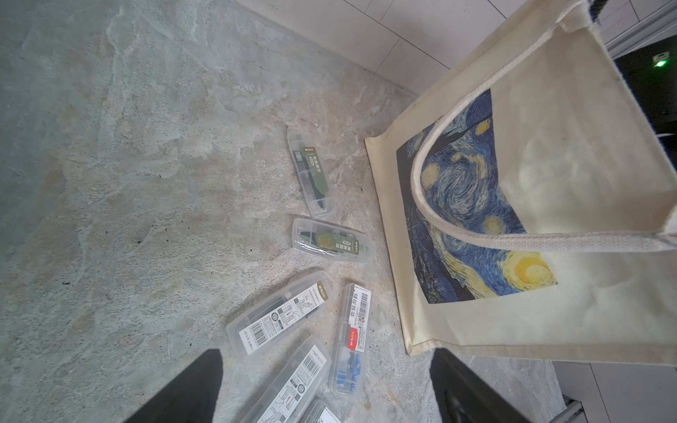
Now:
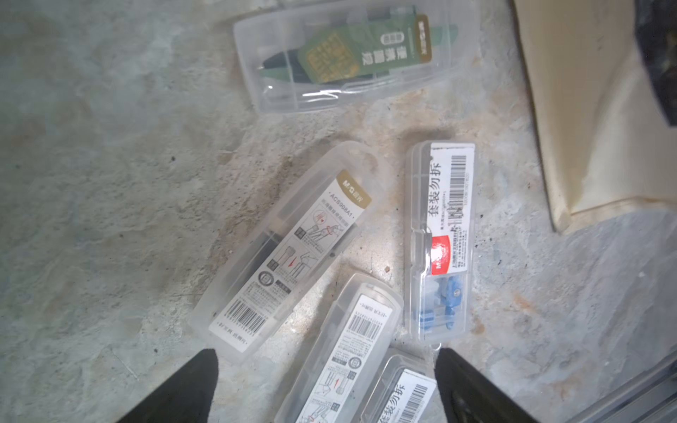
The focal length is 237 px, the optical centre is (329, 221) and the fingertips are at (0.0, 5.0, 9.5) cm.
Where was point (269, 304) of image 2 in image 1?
[271, 331]
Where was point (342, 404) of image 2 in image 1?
[287, 418]
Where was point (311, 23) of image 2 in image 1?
[320, 227]
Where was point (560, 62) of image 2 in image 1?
[400, 273]
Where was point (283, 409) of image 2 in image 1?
[249, 414]
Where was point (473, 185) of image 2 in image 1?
[370, 310]
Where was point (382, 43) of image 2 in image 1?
[343, 243]
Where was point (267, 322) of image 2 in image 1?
[266, 341]
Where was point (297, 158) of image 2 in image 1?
[299, 270]
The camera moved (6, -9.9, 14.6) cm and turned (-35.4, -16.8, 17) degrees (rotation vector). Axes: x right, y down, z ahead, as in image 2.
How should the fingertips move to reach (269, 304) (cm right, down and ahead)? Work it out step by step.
Same point in image 1: (271, 331)
Lens distortion: small
Without the rotation = (271, 331) rotated by (35.4, 16.8, -17) degrees = (355, 178)
Shift in y = 178 - 304 = -126 px
Pixels from centre = 178 - 221 = -43 px
Depth = (focal length · move down - pixels from centre · move ahead) / shift = (237 · (-9.9) - (-43) · 14.6) / (-126) = (-2346.3 - (-627.8)) / (-126) = -1718.5 / (-126) = 13.6 cm
Right of the camera ≈ -3.4 cm
Down from the camera ≈ 4.5 cm
From the fingertips = (right, down, depth) - fingertips = (-3.4, 4.5, 13.6) - (0.0, 5.0, 9.5) = (-3.4, -0.5, 4.1) cm
Between the fingers? no
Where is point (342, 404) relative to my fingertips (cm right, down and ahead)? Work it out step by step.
Same point in image 1: (287, 418)
Lens distortion: small
Without the rotation = (287, 418) rotated by (35.4, 16.8, -17) degrees = (387, 235)
Shift in y = 235 - 404 = -169 px
Pixels from centre = 235 - 221 = 14 px
Depth = (focal length · move down - pixels from centre · move ahead) / shift = (237 · (-9.9) - 14 · 14.6) / (-169) = (-2346.3 - 204.4) / (-169) = -2550.7 / (-169) = 15.1 cm
Right of the camera ≈ 0.9 cm
Down from the camera ≈ 10.9 cm
From the fingertips = (right, down, depth) - fingertips = (0.9, 10.9, 15.1) - (0.0, 5.0, 9.5) = (0.9, 5.9, 5.6) cm
Between the fingers? no
